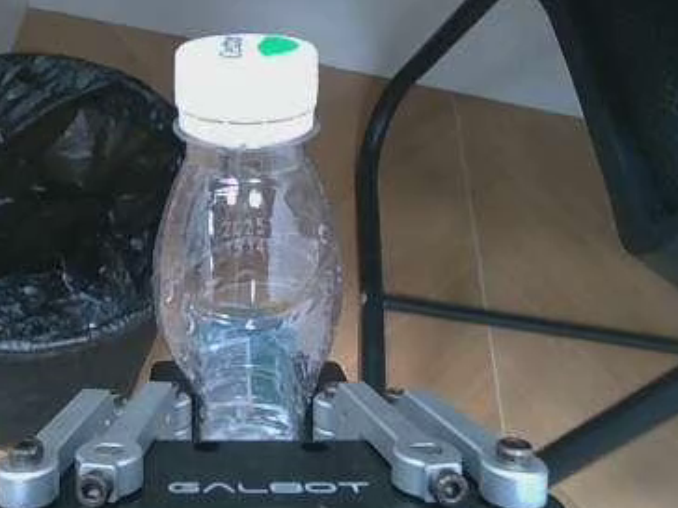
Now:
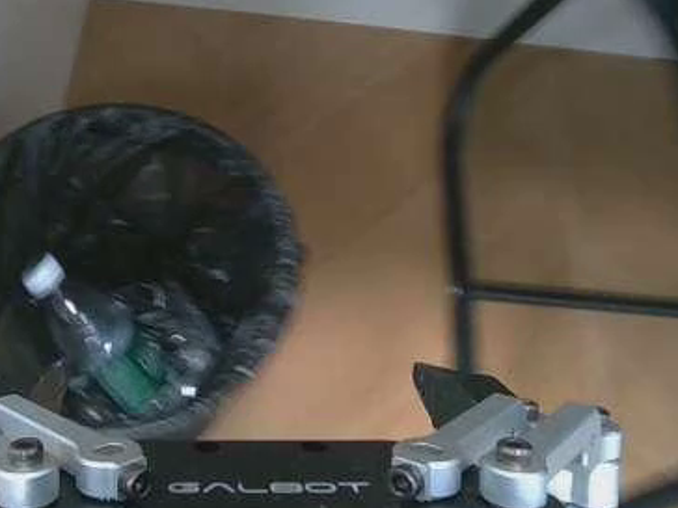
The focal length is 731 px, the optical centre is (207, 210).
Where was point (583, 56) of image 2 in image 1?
[488, 104]
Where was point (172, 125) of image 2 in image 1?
[99, 77]
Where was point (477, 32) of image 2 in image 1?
[392, 71]
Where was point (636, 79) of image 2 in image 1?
[533, 127]
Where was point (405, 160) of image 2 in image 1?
[321, 179]
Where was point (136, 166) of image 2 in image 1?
[62, 123]
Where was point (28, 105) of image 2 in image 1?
out of view
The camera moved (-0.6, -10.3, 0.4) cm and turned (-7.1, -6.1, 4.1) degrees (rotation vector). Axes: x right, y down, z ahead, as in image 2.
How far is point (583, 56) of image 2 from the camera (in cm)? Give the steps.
Match in image 1: (488, 104)
Lens distortion: small
Corrected for the turn = (488, 104) rotated by (7.1, 6.1, -4.1) degrees = (579, -23)
Disparity in y = -23 - 56 = -79 px
Pixels from centre = -23 - 210 = -233 px
Depth = (focal length * move down - pixels from centre * move ahead) / disparity = (731 * (-10.3) - (-233) * 0.4) / (-79) = (-7529.3 - (-93.2)) / (-79) = -7436.1 / (-79) = 94.1 cm
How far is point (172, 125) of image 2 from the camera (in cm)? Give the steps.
Match in image 1: (99, 77)
Lens distortion: small
Corrected for the turn = (99, 77) rotated by (7.1, 6.1, -4.1) degrees = (163, -12)
Disparity in y = -12 - 125 = -137 px
Pixels from centre = -12 - 210 = -222 px
Depth = (focal length * move down - pixels from centre * move ahead) / disparity = (731 * (-10.3) - (-222) * 0.4) / (-137) = (-7529.3 - (-88.8)) / (-137) = -7440.5 / (-137) = 54.3 cm
